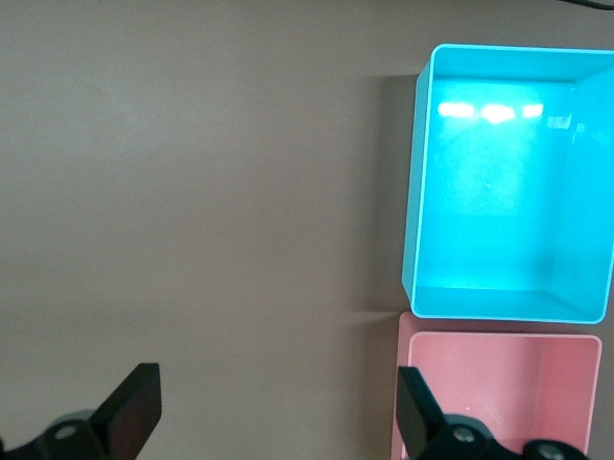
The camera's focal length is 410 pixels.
Query: Give the 3D distance separating the point at column 509, row 27 and the point at column 402, row 159. (in inches) A rough figure will do.
Result: About 9 inches
Query: Work out how far the point at column 242, row 459 is from the point at column 439, row 390. (in inches) A rough figure will do.
Result: About 13 inches
Query: how far the point at column 335, row 226 from the point at column 313, row 320
(in inches) A rough figure will do.
Result: About 6 inches
Query: How far is the point at column 313, row 320 from where the picture was taken? (in inches) A rough figure will do.
Result: About 23 inches
Query: Depth reading at the point at column 542, row 178? (in inches) A rough figure will do.
Result: About 22 inches
